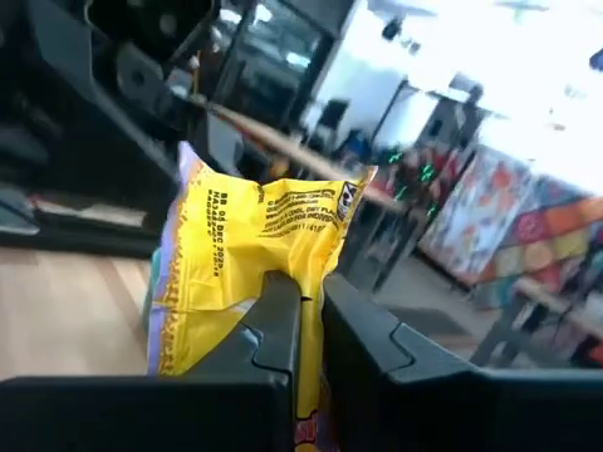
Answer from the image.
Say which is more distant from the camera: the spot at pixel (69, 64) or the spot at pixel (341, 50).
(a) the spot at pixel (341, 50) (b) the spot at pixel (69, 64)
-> a
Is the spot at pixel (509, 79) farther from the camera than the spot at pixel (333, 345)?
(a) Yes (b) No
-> a
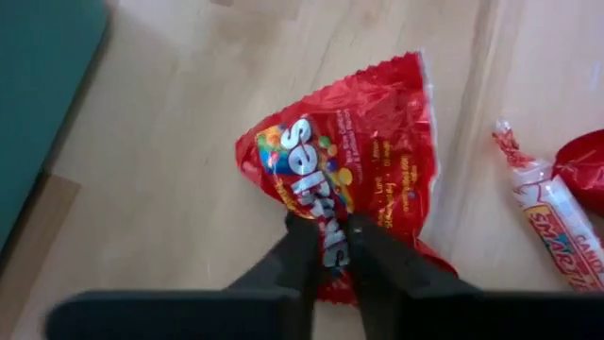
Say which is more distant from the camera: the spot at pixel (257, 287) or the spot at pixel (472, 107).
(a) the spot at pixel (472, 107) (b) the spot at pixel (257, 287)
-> a
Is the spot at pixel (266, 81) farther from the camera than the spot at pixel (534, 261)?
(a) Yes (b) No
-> a
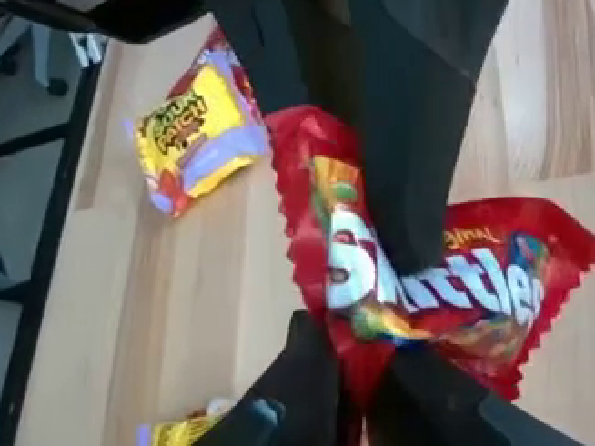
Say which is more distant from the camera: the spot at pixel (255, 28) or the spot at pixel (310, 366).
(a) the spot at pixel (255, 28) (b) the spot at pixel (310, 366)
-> a
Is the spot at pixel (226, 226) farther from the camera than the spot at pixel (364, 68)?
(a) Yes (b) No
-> a
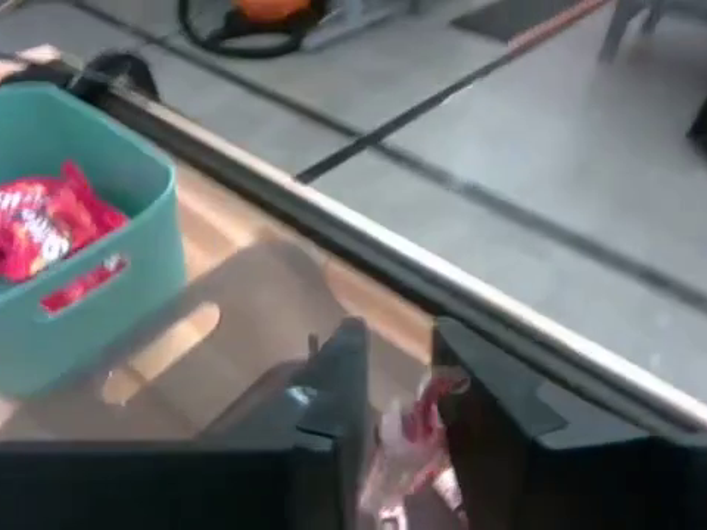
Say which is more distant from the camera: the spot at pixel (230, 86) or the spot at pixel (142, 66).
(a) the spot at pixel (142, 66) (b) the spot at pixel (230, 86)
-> b
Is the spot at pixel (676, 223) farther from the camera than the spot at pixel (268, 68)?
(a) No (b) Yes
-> a
